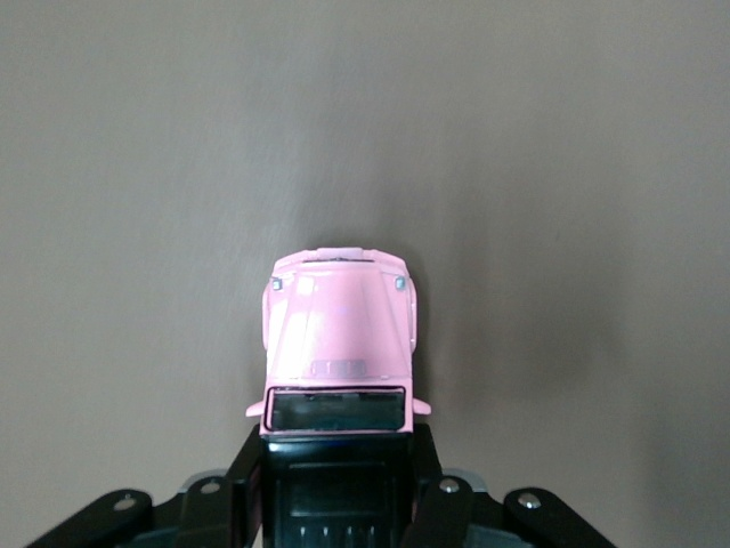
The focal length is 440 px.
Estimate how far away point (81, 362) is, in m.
0.18
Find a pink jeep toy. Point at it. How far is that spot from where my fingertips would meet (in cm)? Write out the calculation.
Where the fingertips would meet: at (340, 446), depth ≈ 16.4 cm
Pink jeep toy: at (338, 303), depth ≈ 13.3 cm
Ahead = object depth − fingertip depth = 13.3 − 16.4 = -3.1 cm
Right of the fingertips ≈ 0.1 cm
Down from the fingertips ≈ -5.5 cm
Straight-line distance = √(ahead² + right² + down²) = √((-3.1)² + 0.1² + (-5.5)²) = 6.3 cm
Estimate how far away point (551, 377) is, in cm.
18.2
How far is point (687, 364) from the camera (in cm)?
18.1
